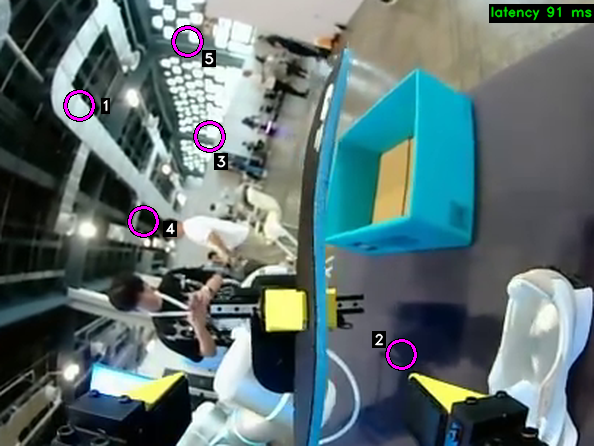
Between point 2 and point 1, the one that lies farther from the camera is point 1.
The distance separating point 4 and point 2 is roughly 7.63 meters.
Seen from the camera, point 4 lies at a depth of 7.02 meters.
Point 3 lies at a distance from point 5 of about 2.47 meters.
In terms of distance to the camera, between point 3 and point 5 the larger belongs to point 3.
